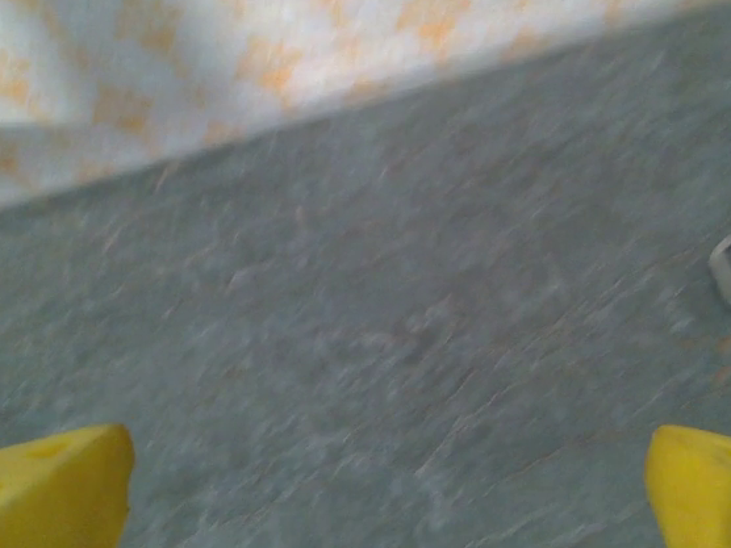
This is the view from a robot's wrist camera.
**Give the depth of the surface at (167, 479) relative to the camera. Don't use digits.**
Twenty-eight centimetres.

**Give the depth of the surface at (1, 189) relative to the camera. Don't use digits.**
Fifty-three centimetres.

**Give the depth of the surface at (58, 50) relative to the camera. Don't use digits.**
Forty-two centimetres.

